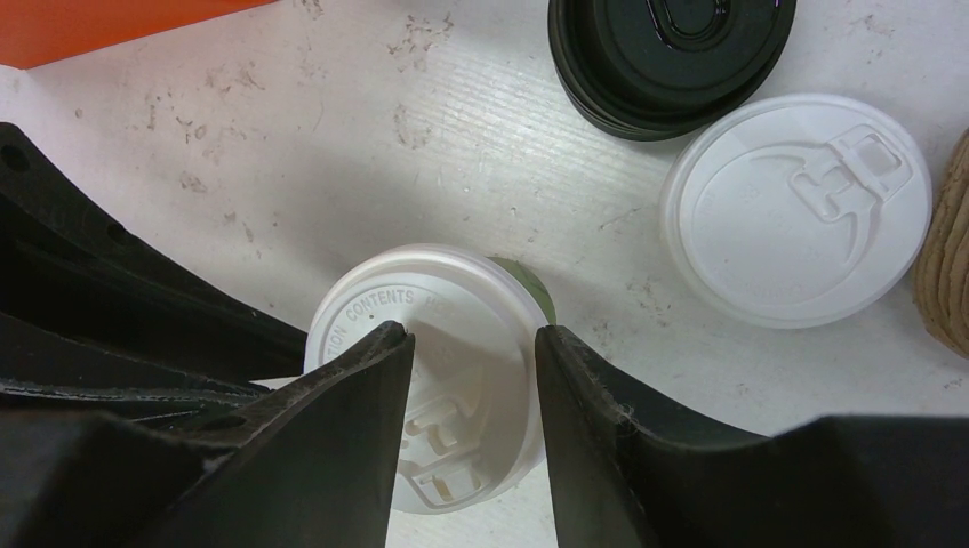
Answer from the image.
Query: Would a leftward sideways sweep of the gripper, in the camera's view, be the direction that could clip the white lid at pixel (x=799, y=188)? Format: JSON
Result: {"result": "no"}
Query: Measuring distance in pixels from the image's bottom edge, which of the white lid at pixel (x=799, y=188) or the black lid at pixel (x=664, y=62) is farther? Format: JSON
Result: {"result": "the black lid"}
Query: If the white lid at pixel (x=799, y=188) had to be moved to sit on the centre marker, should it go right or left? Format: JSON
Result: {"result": "left"}
